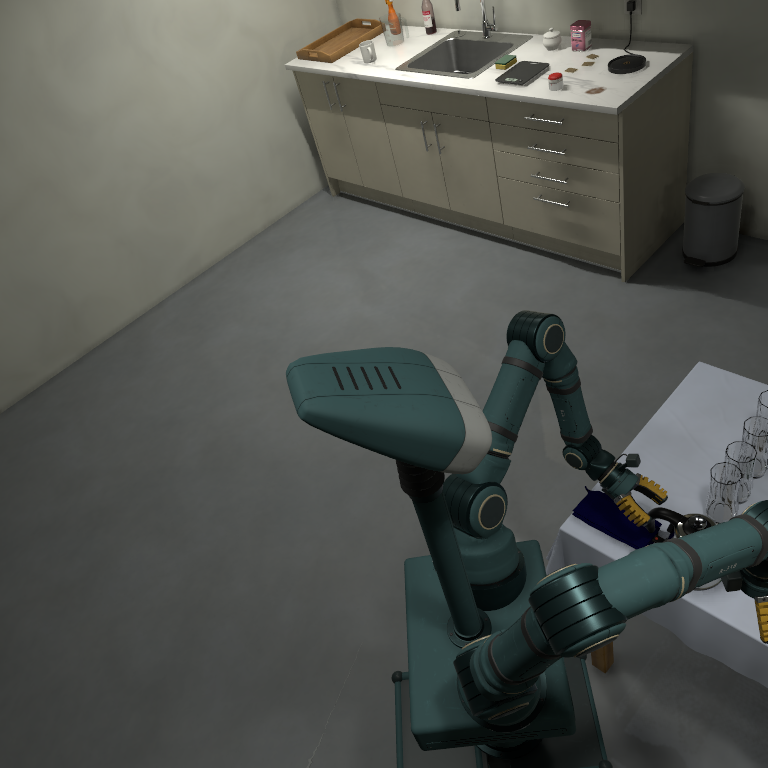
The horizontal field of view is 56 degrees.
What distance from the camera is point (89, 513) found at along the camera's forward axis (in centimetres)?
328.8

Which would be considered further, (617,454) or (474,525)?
(617,454)

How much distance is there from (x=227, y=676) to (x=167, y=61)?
10.480 ft

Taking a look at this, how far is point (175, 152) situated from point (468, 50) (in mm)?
1745

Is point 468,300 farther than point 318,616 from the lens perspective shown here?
Yes

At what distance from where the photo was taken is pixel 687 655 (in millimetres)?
2231

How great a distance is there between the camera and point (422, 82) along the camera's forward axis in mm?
3621

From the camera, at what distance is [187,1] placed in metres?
3.931

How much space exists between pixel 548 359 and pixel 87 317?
3.401 metres

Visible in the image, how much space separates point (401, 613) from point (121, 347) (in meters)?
2.500

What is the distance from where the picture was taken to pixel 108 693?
2606mm

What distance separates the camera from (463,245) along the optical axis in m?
4.136

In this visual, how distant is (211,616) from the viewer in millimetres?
2738

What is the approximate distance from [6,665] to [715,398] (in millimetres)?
2703

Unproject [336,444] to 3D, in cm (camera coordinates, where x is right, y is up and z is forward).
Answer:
(-21.1, -26.9, 323.5)

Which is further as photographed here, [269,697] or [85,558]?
[85,558]

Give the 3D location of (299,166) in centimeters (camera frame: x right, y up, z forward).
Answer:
(-56.3, 145.0, 484.4)

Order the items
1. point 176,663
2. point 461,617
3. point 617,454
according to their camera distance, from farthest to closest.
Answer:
point 617,454 > point 176,663 > point 461,617

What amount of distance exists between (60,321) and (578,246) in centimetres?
285.2

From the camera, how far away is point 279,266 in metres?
4.442

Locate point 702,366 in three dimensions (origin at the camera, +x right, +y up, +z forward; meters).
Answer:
(0.902, 0.050, 2.058)

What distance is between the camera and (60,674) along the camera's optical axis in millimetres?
2711

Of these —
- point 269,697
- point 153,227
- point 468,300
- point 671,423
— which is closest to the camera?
point 671,423
